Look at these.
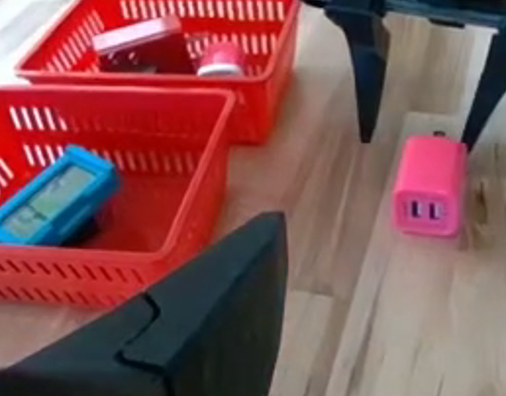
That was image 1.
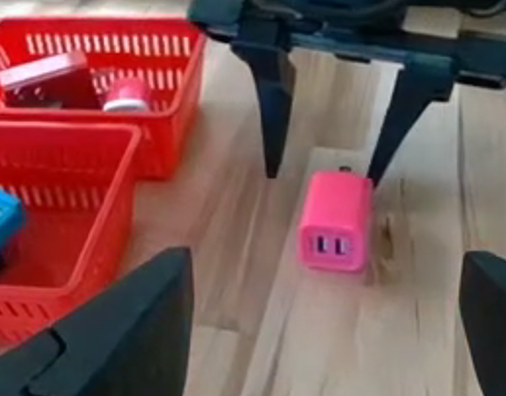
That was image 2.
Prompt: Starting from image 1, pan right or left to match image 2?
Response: right

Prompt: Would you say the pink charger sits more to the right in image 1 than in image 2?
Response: yes

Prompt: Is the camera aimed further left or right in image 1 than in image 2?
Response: left

